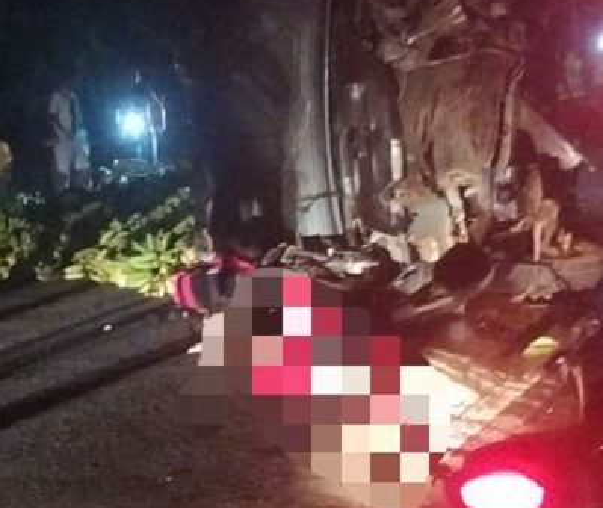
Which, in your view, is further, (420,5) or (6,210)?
(6,210)

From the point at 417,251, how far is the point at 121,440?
10.5 feet

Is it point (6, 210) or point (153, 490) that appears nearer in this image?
point (153, 490)

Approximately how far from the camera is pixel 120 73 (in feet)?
63.4

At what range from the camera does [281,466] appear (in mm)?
6031

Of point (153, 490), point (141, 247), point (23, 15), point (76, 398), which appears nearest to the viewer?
point (153, 490)

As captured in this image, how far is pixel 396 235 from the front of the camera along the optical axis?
9077 millimetres

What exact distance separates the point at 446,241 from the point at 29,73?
1068 cm

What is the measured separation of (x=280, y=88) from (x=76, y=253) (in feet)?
12.6

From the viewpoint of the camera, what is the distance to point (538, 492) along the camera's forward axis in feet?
8.91

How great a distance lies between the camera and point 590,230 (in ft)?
35.7

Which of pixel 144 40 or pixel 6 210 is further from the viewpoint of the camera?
pixel 144 40

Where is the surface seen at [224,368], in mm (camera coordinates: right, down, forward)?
(-348, 515, 6105)

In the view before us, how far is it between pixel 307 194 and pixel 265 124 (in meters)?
0.58

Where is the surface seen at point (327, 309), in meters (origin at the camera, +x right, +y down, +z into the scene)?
(0.10, 0.21, 5.08)

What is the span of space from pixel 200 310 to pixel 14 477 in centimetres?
172

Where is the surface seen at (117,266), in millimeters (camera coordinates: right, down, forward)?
(-1540, 108, 11338)

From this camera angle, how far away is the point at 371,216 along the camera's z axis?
9068mm

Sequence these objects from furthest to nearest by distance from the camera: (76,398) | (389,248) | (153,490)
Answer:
(389,248) → (76,398) → (153,490)

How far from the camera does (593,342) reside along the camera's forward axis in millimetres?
3421

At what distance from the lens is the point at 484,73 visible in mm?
9084

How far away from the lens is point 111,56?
19.6m

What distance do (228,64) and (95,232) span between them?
13.1 ft
